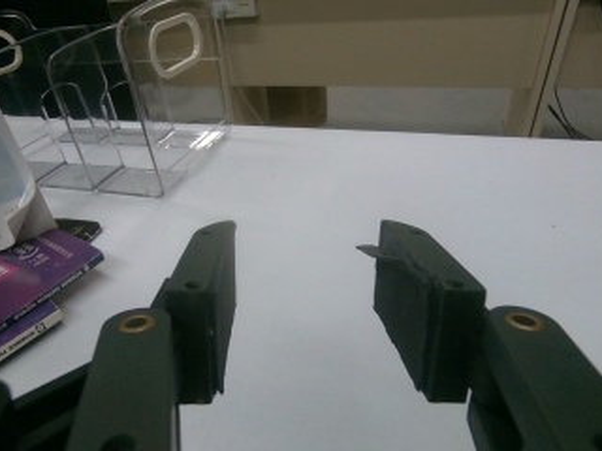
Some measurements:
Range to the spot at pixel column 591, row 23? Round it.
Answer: around 128 centimeters
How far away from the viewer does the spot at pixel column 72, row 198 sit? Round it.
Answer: around 37 centimeters
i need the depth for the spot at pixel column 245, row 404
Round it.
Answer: around 20 centimeters
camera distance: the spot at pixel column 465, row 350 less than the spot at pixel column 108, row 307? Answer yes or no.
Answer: yes
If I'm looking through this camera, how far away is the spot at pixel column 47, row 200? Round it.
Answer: around 37 centimeters
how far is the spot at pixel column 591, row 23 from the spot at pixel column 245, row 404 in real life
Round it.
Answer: around 156 centimeters
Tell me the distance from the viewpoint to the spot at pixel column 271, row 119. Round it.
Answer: around 210 centimeters
